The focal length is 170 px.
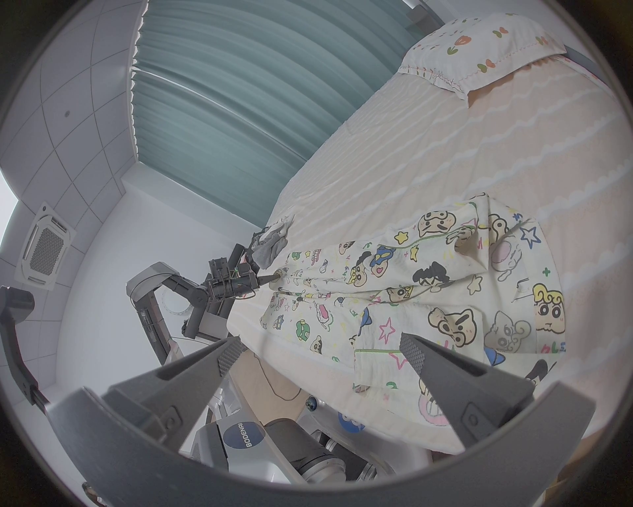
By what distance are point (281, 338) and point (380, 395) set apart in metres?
0.310

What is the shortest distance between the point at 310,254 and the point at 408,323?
0.344 m

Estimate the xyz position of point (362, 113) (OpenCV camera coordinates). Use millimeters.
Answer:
(266, -798, 782)

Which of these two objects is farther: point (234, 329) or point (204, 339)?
point (204, 339)

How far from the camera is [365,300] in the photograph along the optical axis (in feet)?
0.733

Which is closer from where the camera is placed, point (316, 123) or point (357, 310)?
point (357, 310)

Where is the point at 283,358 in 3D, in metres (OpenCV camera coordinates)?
(-0.079, 0.253, 0.371)

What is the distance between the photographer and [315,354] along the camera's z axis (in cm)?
28.7

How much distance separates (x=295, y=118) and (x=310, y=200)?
111.7 centimetres

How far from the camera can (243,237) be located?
2.759 m

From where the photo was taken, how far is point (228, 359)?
7.5 centimetres

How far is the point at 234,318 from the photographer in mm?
983

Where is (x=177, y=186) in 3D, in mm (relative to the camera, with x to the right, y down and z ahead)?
(-2300, -1120, 2238)

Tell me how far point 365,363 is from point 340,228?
0.322 m

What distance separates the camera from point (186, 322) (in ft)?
6.867

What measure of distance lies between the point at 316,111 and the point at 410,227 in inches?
60.06

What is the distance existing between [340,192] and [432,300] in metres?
0.438

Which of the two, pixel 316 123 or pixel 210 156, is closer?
pixel 316 123

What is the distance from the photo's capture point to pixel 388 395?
5.74 inches

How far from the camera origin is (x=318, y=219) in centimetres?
56.3

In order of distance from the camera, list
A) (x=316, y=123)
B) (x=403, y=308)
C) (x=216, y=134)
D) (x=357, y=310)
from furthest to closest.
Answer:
(x=216, y=134) → (x=316, y=123) → (x=357, y=310) → (x=403, y=308)

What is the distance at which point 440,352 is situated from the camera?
0.061m

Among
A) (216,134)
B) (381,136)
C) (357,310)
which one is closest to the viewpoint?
(357,310)
